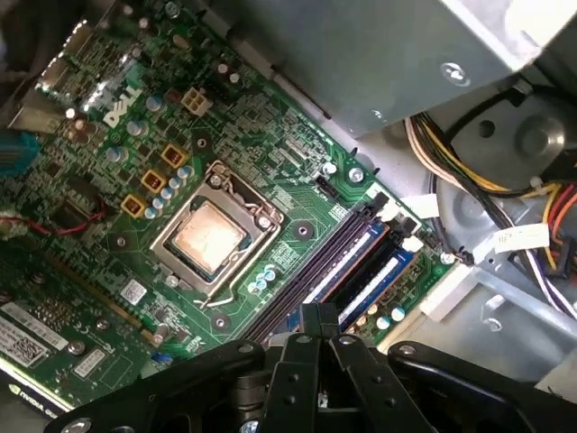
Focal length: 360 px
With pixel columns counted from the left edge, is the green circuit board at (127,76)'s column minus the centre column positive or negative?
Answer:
negative
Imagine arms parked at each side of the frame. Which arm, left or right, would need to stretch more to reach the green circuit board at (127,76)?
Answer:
right
